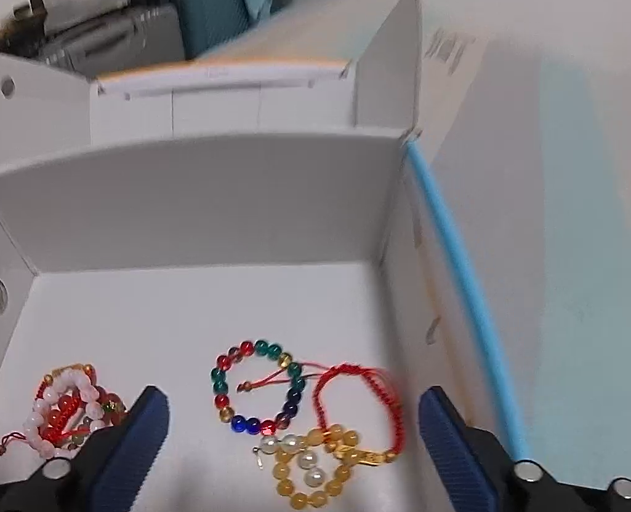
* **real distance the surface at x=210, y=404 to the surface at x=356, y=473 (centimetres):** 10.3
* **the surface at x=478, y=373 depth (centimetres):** 13.5
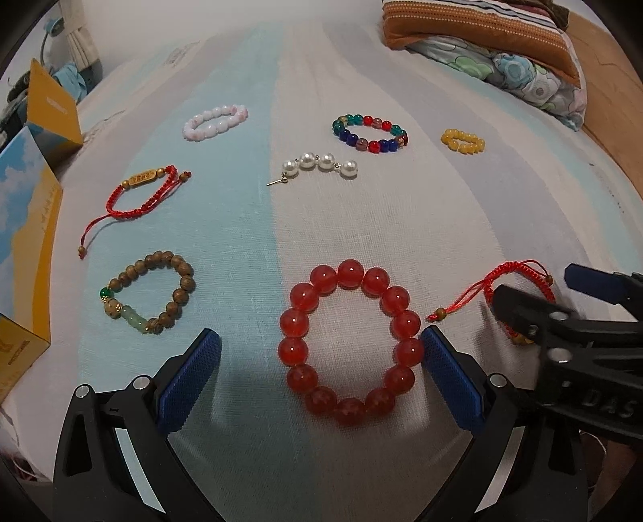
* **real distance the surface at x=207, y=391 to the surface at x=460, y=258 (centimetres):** 15.5
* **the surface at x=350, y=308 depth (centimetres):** 11.9
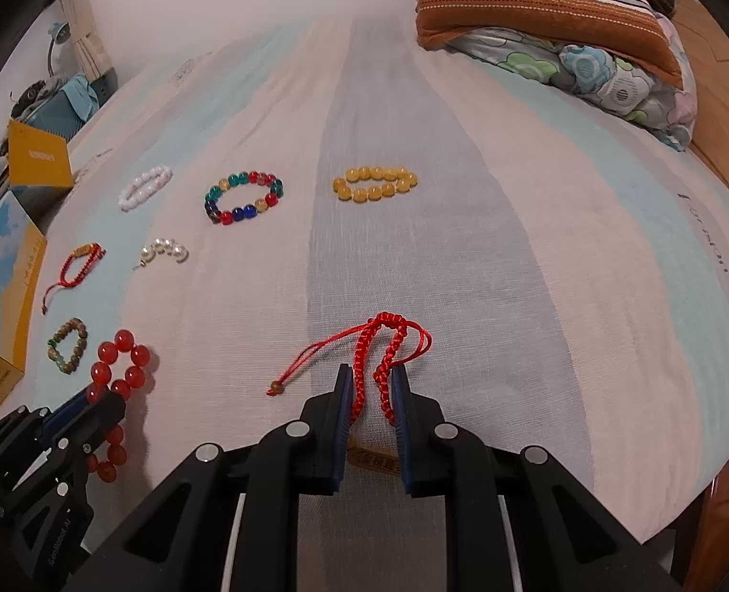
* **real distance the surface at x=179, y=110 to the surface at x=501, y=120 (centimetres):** 56.8
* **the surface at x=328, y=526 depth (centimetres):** 10.5
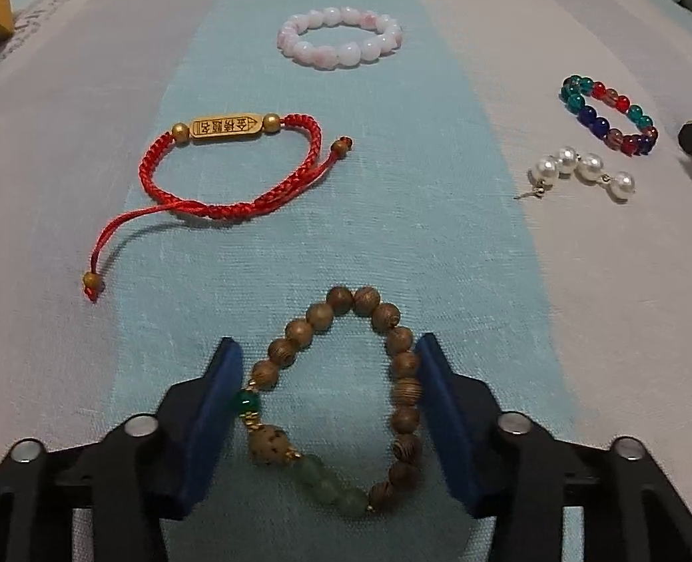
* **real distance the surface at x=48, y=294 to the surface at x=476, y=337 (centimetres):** 14.5
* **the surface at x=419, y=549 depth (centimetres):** 9.2
